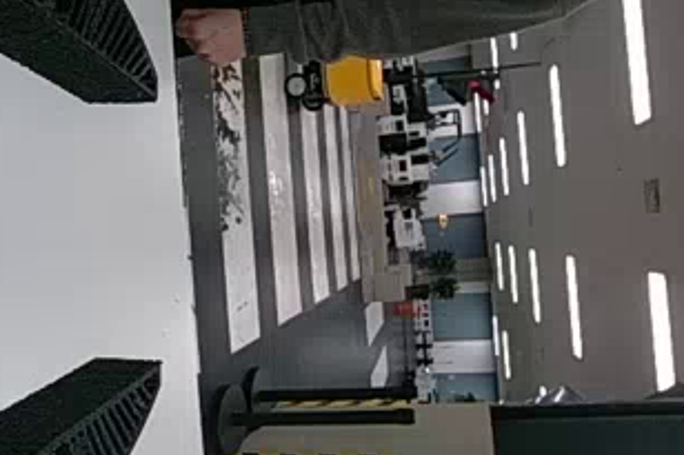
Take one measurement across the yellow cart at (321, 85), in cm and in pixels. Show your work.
Real size ~ 76.5 cm
Endpoints: (285, 89), (382, 79)
Size in pixels = sqrt((382 - 285)**2 + (89 - 79)**2) = 98 px
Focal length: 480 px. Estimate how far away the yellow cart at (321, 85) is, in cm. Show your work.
Distance = focal length * real size / size in pixels = 480 * 76.5 / 98 = 374.7 cm
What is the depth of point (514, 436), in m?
1.387
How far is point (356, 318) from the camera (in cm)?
588.0
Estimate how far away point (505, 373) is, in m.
11.264
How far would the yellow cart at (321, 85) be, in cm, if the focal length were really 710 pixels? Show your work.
Distance = focal length * real size / size in pixels = 710 * 76.5 / 98 = 554.2 cm
